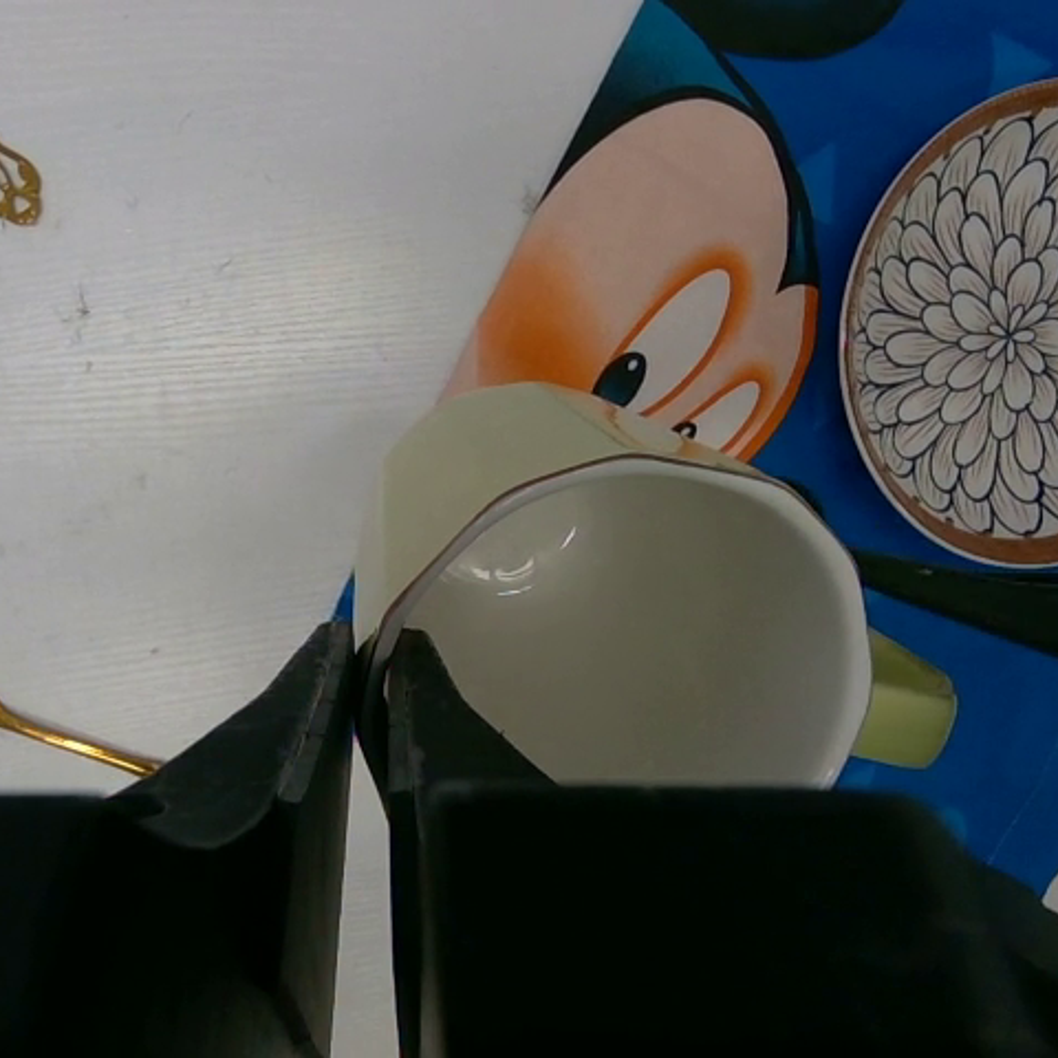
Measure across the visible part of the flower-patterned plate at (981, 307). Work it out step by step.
Real size ≈ 18.9 cm
Edge pixels: (981, 106), (981, 558)
Size in the image = 558 − 106 = 452 px
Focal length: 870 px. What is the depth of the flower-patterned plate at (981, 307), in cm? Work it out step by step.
Distance from the camera = focal length × real size / size in the image = 870 × 18.9 / 452 = 36.4 cm
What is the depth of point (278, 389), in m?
0.359
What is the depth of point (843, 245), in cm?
37.6
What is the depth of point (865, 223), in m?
0.375
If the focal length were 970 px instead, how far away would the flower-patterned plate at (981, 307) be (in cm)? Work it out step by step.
Distance from the camera = focal length × real size / size in the image = 970 × 18.9 / 452 = 40.6 cm
